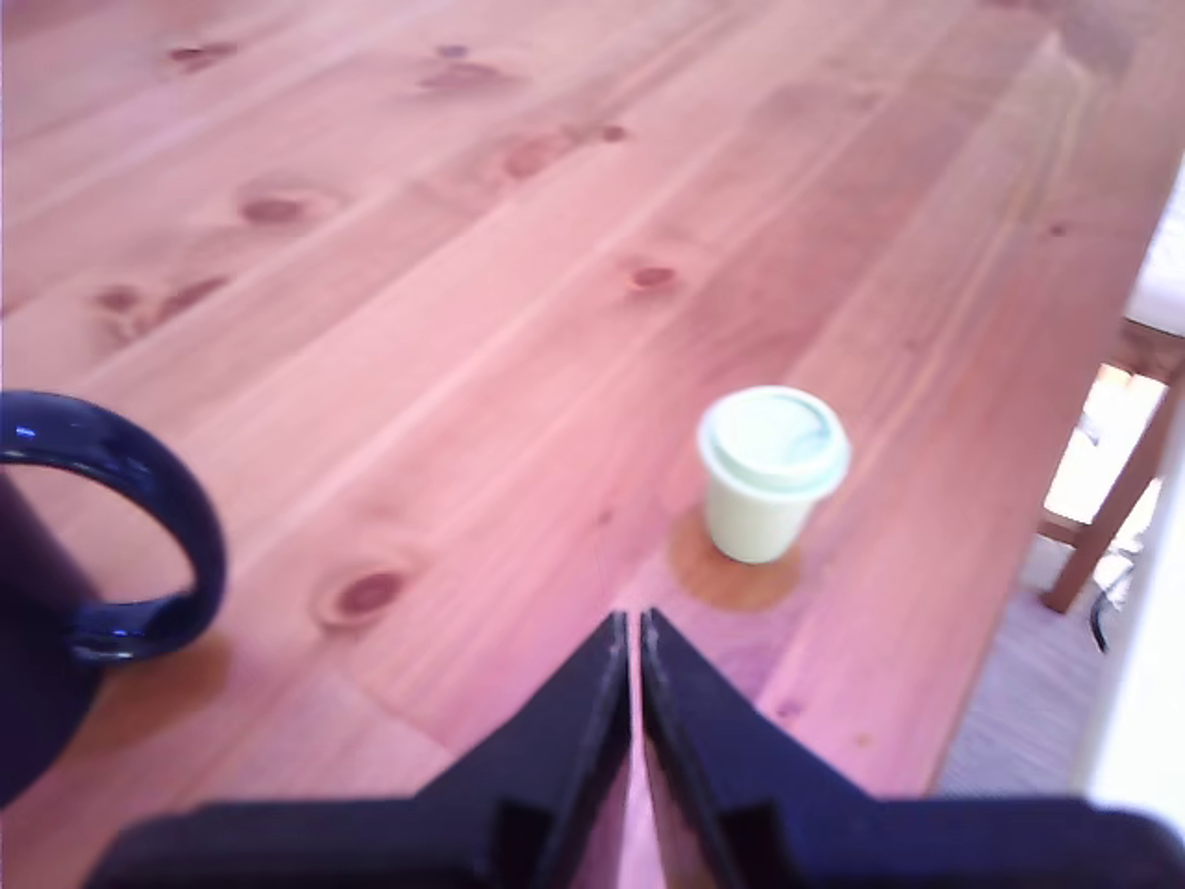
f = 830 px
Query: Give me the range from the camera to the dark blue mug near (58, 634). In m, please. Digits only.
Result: 0.185
